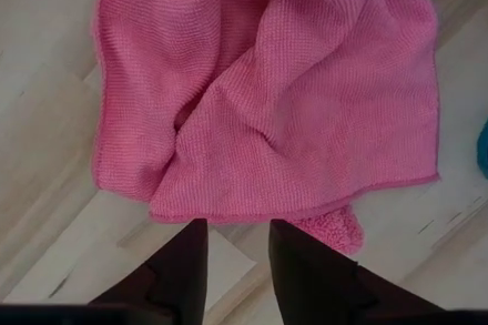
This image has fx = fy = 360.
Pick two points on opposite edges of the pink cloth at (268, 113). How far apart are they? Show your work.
True span ≈ 20.5 cm
Endpoints: (102, 113), (437, 113)
Apparent span = 437 − 102 = 335 px
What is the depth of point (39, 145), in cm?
21.5
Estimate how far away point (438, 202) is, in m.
0.25
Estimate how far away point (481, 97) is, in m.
0.23
